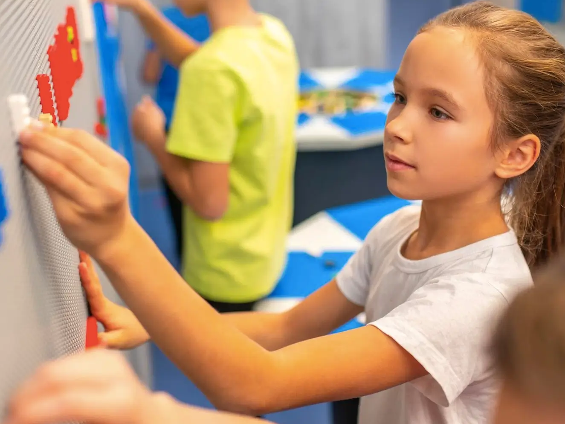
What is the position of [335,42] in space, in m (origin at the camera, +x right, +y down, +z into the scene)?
(0.24, -0.76, 3.22)

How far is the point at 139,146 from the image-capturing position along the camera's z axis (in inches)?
125

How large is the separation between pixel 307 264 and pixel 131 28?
1.87m

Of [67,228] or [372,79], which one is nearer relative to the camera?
[67,228]

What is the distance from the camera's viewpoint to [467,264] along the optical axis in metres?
0.76

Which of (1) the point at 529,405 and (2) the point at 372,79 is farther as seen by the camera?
(2) the point at 372,79

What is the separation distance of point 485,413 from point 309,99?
1619 mm

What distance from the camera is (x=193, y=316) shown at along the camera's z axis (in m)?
0.57

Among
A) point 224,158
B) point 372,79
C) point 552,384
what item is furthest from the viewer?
point 372,79

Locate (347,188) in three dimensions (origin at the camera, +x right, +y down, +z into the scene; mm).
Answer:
(184, -67, 2050)

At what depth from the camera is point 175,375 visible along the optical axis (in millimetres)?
2015

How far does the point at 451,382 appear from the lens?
2.27 feet

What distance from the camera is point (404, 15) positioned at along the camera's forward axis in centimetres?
590

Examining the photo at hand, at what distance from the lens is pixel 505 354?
40 cm

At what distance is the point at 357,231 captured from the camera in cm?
148

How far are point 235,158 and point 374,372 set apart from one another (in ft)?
2.23

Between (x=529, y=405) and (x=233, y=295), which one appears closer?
(x=529, y=405)

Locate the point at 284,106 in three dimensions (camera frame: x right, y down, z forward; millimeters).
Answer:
(4, -197, 1348)

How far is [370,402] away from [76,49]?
1.91 feet

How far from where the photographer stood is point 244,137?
4.17ft

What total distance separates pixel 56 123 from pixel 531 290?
1.54ft

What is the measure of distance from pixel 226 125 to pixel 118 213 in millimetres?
701

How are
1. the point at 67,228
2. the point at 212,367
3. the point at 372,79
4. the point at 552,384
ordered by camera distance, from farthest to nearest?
the point at 372,79, the point at 212,367, the point at 67,228, the point at 552,384
